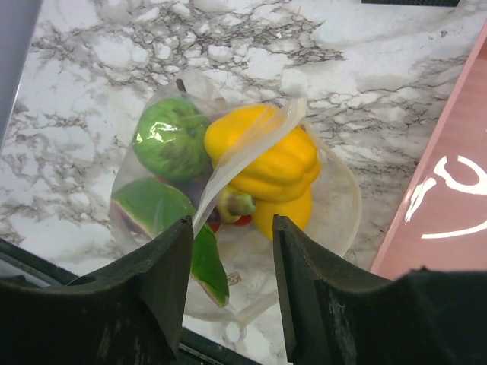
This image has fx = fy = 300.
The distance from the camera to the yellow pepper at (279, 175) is 235 millimeters.
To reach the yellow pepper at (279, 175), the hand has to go right.
